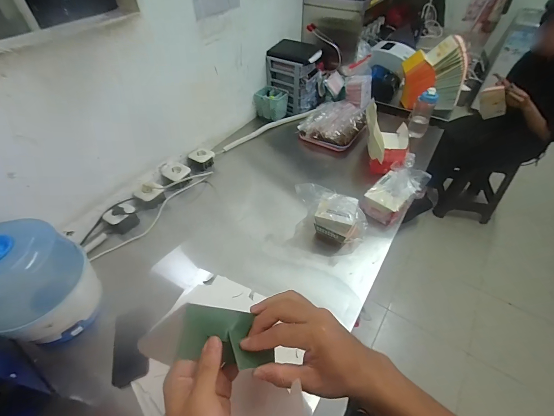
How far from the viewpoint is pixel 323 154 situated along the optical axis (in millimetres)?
1193

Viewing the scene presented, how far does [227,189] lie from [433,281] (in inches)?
53.70

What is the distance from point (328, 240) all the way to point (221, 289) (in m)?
0.36

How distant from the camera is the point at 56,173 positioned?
0.75 m

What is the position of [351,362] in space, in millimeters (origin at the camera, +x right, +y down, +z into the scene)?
(78, 161, 290)

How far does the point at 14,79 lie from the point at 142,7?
1.172ft

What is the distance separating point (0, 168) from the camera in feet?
2.10

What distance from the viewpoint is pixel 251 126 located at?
1.32 meters

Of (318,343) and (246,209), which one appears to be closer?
(318,343)

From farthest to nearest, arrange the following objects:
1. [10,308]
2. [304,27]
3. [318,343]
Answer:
[304,27] > [10,308] > [318,343]

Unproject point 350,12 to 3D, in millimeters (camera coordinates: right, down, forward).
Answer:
(318, -850, 1209)

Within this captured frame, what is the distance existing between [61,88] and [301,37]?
109.7 cm

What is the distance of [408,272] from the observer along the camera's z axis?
5.610 ft

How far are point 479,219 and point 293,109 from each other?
4.970 ft

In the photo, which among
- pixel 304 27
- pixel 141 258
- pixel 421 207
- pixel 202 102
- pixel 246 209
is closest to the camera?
pixel 141 258

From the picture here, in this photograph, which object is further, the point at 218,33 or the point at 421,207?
the point at 421,207

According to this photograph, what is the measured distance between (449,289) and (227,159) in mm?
1490

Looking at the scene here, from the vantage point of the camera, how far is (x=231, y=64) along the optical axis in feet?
3.61

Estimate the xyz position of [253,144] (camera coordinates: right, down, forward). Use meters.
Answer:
(-0.102, -0.271, 1.183)

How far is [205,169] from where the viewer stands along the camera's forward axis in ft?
3.57

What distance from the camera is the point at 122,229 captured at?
35.64 inches

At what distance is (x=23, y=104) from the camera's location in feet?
2.05

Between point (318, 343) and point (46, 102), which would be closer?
point (318, 343)
